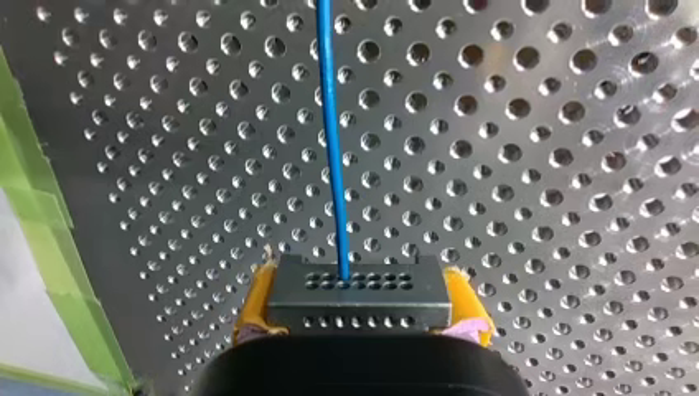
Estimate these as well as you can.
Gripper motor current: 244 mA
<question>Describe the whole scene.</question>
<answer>A shiny metal surface full of round holes fills most of the view, with green tape along the left side. At the bottom, a grey block with rows of small holes sits between orange-yellow pieces, just above a dark rounded shape. A thin blue cable or rod runs from the block up to the top of the picture.</answer>
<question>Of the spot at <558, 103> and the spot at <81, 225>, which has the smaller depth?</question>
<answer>the spot at <558, 103></answer>
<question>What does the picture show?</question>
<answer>A grey block with small holes and a blue cable or rod at its middle, seen in front of a perforated metal surface.</answer>
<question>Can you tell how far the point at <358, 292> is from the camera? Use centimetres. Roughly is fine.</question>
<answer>approx. 11 centimetres</answer>
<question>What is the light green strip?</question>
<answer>Tape</answer>
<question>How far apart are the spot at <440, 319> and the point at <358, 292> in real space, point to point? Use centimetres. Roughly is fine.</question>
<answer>approx. 2 centimetres</answer>
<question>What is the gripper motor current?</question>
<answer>244 mA</answer>
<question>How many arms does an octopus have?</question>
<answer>Eight</answer>
